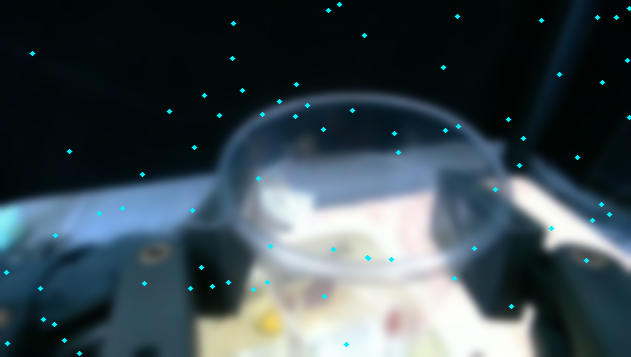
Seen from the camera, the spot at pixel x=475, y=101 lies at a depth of 1.368 meters.
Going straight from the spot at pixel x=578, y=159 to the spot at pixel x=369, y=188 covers 1.510 meters.
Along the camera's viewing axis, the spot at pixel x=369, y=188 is 0.153 meters out.
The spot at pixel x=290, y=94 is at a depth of 1.151 meters.
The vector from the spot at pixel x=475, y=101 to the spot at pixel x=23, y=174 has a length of 1.722 meters.
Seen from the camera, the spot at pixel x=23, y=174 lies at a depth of 1.087 meters.
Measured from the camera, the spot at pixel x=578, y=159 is 1.268 meters away.
